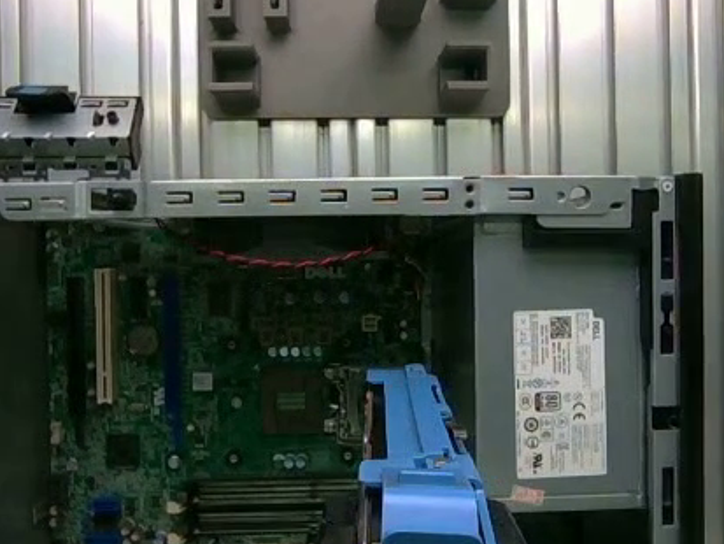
Figure out whether the blue carrier at <419, 504> or the white sticker at <560, 392> is nearer the camera.
the blue carrier
Tell me if point <235, 88> is nearer to the camera than 20 cm. Yes or no?
no
Between the motherboard at <255, 392> and point <463, 481>, which is at greater depth?
the motherboard at <255, 392>
How far from the camera would you say point <25, 144> is?
approx. 34 cm
i need the depth for point <444, 467>
approx. 15 cm
